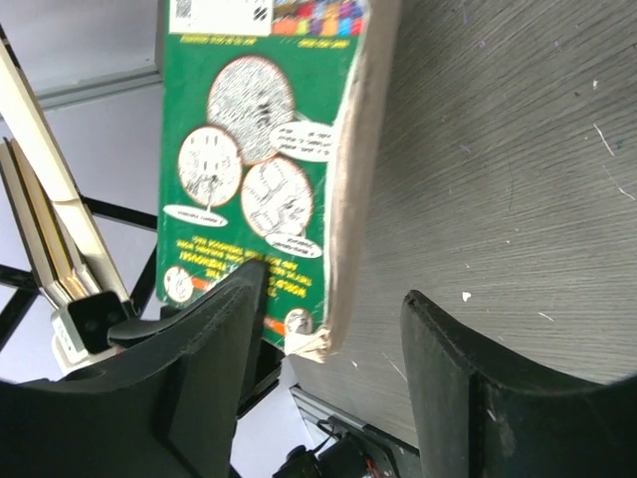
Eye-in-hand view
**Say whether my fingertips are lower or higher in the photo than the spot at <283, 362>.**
higher

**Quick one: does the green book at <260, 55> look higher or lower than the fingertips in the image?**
higher

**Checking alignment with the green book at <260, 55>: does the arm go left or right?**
left

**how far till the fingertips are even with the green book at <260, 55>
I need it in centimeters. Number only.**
12.5

